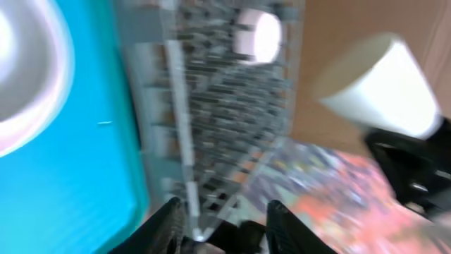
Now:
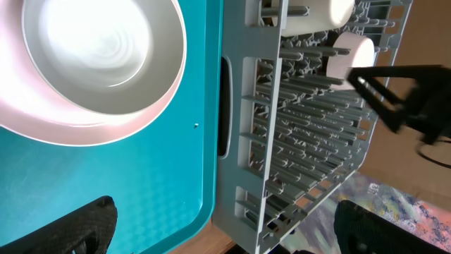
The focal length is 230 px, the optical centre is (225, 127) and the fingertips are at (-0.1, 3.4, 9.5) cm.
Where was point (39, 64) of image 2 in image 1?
out of view
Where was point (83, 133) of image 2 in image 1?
out of view
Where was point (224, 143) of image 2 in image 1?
[142, 138]
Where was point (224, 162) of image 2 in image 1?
[146, 156]
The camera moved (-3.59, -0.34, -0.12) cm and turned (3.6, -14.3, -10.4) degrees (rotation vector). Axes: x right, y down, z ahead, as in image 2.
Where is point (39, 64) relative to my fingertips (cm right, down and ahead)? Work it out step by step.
In image 1: out of view, so can't triangulate
Estimated depth: about 16.9 cm
Right of the camera: about -13.9 cm
Down from the camera: about -4.7 cm
Offset = (right, down, depth) - fingertips = (-13.9, -4.7, 16.9) - (-0.1, 3.4, 9.5) = (-13.8, -8.1, 7.4) cm
Between the fingers? no
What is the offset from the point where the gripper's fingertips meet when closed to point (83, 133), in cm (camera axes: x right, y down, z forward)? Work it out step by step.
In image 1: out of view, so can't triangulate
Estimated depth: about 21.8 cm
Right of the camera = (x - centre x) * depth / focal length = (83 - 225) * 21.8 / 230 = -13.5 cm
Down from the camera = (y - centre y) * depth / focal length = (133 - 127) * 21.8 / 230 = 0.6 cm
Offset = (right, down, depth) - fingertips = (-13.5, 0.6, 21.8) - (-0.1, 3.4, 9.5) = (-13.4, -2.8, 12.3) cm
Between the fingers? no
